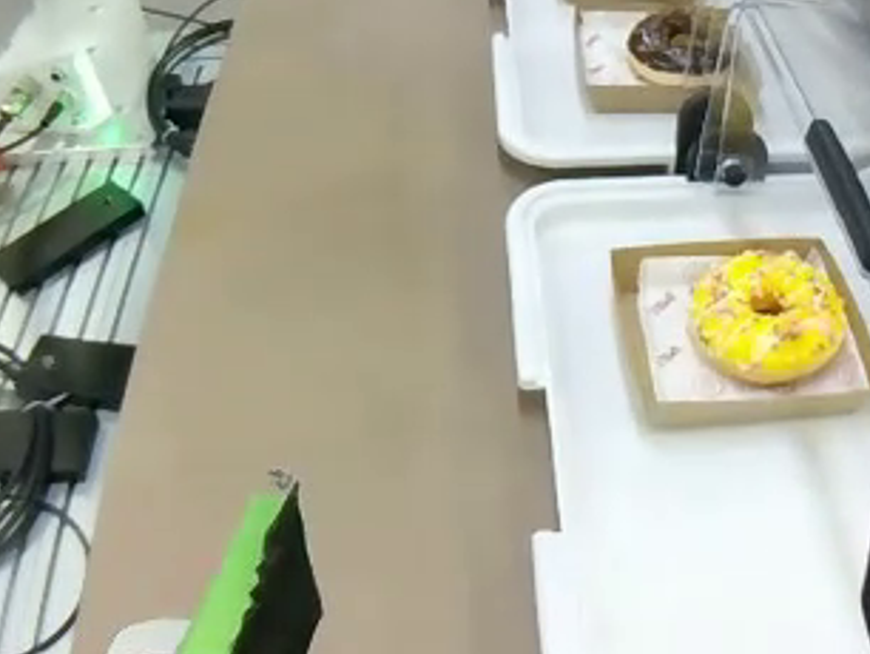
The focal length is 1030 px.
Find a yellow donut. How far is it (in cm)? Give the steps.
Pixel: (771, 325)
Edge pixels: (692, 318), (845, 318)
Apparent size = 845 - 692 = 153 px
True size ≈ 9.3 cm
Distance from the camera = focal length * true size / apparent size = 1030 * 9.3 / 153 = 62.6 cm
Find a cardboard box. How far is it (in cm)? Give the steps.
Pixel: (663, 354)
Edge pixels: (623, 340), (864, 320)
Apparent size = sqrt((864 - 623)^2 + (340 - 320)^2) = 242 px
True size ≈ 14.7 cm
Distance from the camera = focal length * true size / apparent size = 1030 * 14.7 / 242 = 62.6 cm
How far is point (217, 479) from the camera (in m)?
0.547
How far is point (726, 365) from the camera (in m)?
0.588
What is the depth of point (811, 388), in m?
0.589
